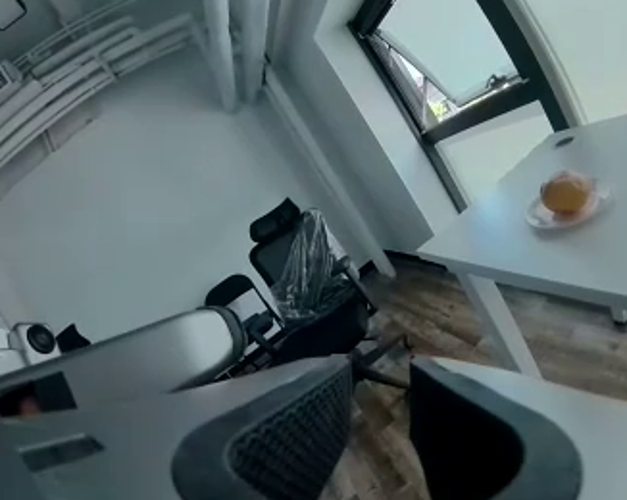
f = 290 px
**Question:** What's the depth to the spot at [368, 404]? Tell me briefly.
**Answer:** 1.41 meters or so.

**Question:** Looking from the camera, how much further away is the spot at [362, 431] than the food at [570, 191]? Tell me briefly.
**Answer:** By about 0.96 meters.

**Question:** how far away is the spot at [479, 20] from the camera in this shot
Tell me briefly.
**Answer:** That's 0.98 meters.

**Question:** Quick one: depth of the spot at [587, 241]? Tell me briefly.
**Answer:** About 0.28 meters from the camera.

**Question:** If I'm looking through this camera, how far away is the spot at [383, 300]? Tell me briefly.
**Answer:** Somewhere near 2.19 meters.

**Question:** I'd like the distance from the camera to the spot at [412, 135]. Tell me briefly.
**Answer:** The depth is 1.67 meters.

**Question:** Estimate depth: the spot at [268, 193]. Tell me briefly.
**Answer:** 2.57 meters, roughly.

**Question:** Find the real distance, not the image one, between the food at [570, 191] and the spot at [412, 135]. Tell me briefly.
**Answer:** Roughly 1.52 meters.

